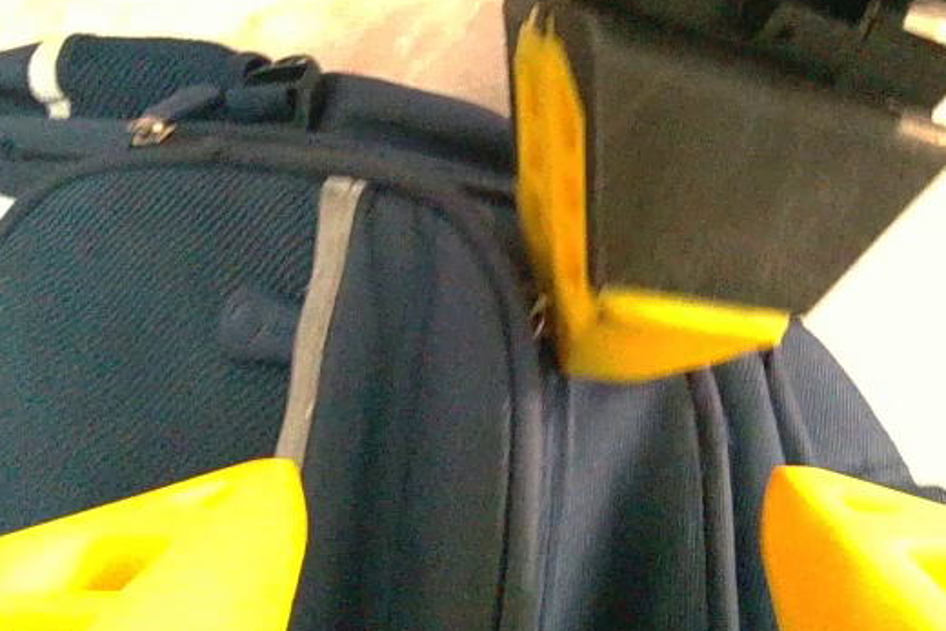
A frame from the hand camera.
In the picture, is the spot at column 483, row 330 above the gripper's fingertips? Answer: yes
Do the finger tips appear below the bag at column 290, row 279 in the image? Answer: yes
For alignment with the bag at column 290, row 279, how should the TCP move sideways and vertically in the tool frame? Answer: 49 mm to the left / 1 mm up
